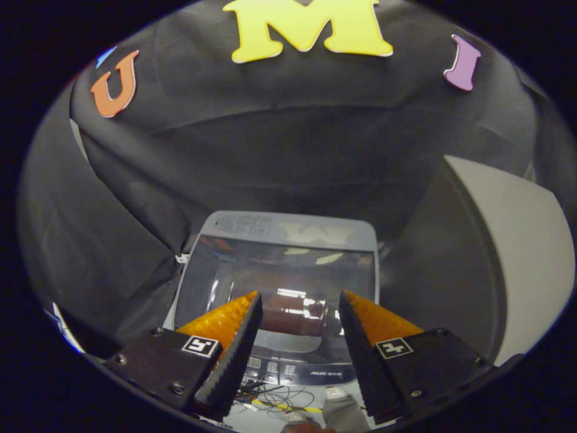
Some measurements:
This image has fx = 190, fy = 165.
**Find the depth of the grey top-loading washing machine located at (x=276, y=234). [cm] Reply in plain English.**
36.9 cm from the camera.

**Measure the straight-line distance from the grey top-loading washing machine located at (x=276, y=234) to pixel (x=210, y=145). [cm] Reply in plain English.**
Roughly 40.4 cm in a straight line.

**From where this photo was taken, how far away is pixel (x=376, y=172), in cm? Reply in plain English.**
Roughly 57.5 cm.

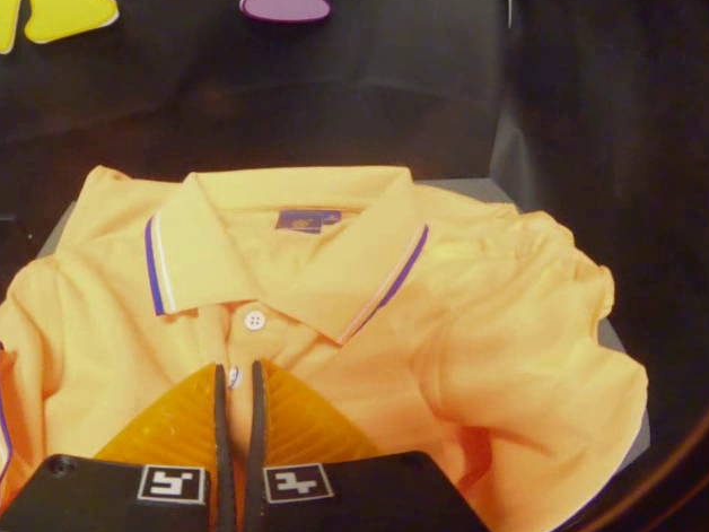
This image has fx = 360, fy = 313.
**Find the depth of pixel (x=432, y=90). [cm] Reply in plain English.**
58.6 cm from the camera.

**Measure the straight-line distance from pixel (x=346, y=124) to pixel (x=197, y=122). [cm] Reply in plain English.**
Roughly 25.9 cm in a straight line.

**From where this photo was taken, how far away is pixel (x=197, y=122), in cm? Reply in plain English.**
Roughly 50.8 cm.

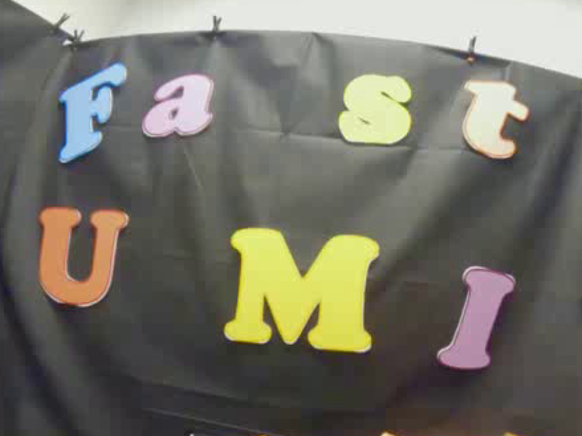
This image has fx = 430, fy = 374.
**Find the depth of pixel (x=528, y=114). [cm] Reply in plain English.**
110.0 cm from the camera.

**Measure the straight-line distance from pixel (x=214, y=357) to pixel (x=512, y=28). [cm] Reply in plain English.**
Roughly 153.8 cm in a straight line.

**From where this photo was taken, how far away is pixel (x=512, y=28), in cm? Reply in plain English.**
Roughly 123.0 cm.

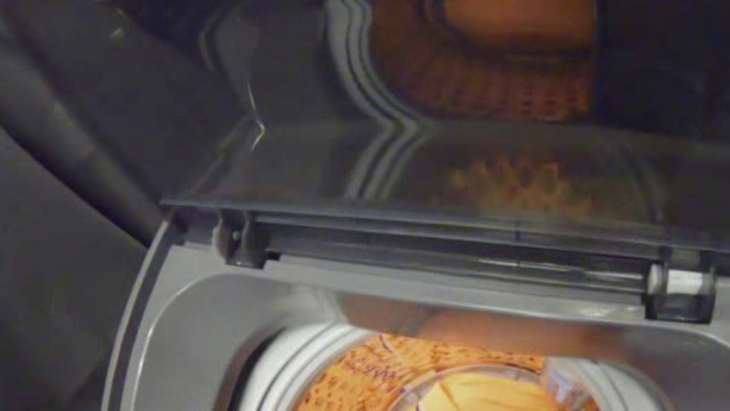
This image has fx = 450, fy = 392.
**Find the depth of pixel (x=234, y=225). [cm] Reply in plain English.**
26.7 cm from the camera.

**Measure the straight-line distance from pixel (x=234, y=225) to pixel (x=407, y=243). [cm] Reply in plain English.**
Roughly 11.2 cm in a straight line.

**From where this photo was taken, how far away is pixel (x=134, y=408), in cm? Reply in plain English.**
Roughly 21.8 cm.

